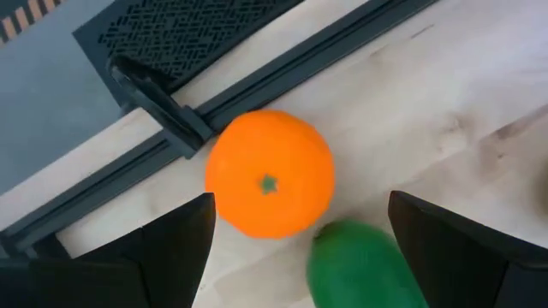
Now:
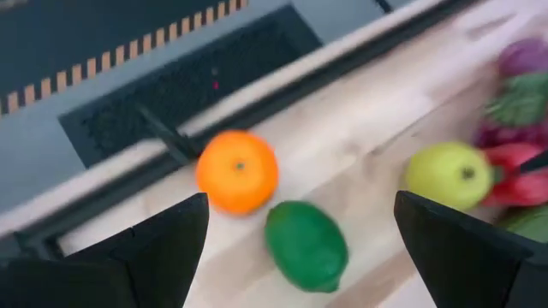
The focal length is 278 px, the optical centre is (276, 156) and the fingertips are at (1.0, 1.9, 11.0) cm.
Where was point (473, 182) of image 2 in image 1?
out of view
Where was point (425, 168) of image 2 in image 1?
out of view
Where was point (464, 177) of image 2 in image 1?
out of view
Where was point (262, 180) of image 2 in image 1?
[304, 206]
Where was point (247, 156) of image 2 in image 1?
[280, 164]
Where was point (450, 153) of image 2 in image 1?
out of view
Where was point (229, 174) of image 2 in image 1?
[252, 194]
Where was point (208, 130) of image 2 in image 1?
[224, 99]
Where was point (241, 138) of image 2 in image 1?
[270, 128]
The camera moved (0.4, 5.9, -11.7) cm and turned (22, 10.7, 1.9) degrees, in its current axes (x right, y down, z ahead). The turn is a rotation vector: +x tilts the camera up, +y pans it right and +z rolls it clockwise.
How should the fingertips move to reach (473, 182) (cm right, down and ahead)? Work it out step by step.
Match in image 1: out of view, so can't triangulate
Estimated depth ≈ 26.2 cm
Right of the camera ≈ 18.8 cm
Down from the camera ≈ 2.5 cm
Offset = (right, down, depth) - fingertips = (18.8, 2.5, 26.2) - (1.0, 1.9, 11.0) = (17.8, 0.6, 15.2) cm
Between the fingers? no
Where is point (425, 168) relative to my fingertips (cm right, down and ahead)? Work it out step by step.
Match in image 1: out of view, so can't triangulate
Estimated depth ≈ 26.9 cm
Right of the camera ≈ 14.6 cm
Down from the camera ≈ 1.2 cm
Offset = (right, down, depth) - fingertips = (14.6, 1.2, 26.9) - (1.0, 1.9, 11.0) = (13.6, -0.7, 15.9) cm
Between the fingers? no
